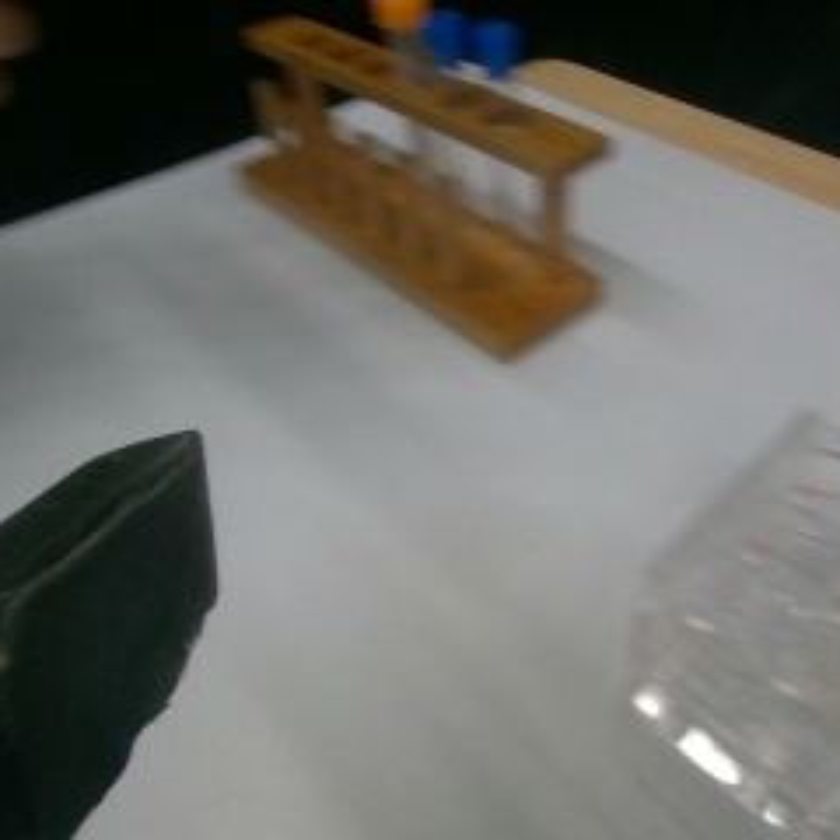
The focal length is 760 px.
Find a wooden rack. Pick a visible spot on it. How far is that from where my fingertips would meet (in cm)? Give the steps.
Where the fingertips would meet: at (563, 463), depth ~ 11.2 cm
Wooden rack: at (481, 267), depth ~ 37.6 cm
Forward = object depth - fingertip depth = 37.6 - 11.2 = 26.4 cm
Right of the fingertips ~ -1.9 cm
Down from the fingertips ~ -8.1 cm
Straight-line distance = sqrt(forward**2 + right**2 + down**2) = sqrt(26.4**2 + (-1.9)**2 + (-8.1)**2) = 27.7 cm
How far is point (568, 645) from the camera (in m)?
0.25
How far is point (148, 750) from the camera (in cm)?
22.8
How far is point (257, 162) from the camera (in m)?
0.47
